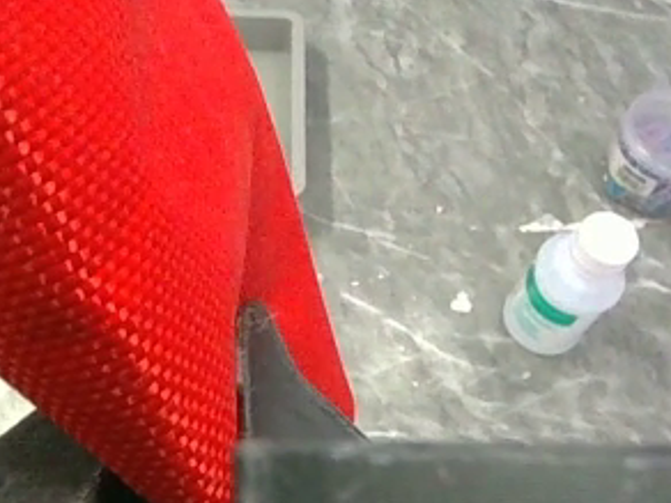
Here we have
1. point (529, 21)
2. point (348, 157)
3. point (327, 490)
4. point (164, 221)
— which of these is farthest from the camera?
point (529, 21)

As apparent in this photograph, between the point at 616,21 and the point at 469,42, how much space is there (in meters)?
0.111

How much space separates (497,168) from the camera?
584mm

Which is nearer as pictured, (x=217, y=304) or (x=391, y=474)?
(x=391, y=474)

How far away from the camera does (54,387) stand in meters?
0.067

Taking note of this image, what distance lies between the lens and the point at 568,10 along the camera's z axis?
65.6 cm

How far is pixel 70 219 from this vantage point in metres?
0.062

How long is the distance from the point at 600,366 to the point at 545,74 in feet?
0.685

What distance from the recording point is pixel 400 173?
574 mm

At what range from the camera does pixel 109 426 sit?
70 mm

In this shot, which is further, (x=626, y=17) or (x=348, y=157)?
(x=626, y=17)

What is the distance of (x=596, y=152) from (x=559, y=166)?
0.093ft

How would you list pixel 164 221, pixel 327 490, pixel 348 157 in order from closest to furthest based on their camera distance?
pixel 327 490
pixel 164 221
pixel 348 157

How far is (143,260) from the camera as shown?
0.071 metres

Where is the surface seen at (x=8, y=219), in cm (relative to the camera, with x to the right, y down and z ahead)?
(-2.2, -0.2, 5.9)

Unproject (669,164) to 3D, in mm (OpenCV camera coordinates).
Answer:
(191, -51, 538)

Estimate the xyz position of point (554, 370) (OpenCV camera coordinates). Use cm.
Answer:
(12.1, 6.6, 52.2)

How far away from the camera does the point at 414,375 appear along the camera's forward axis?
511 millimetres

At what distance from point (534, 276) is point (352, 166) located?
14.1 cm

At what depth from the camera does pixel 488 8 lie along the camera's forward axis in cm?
65.0

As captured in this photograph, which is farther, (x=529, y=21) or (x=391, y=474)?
(x=529, y=21)

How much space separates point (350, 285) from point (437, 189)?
8.9 cm

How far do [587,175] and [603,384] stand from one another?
0.457 ft
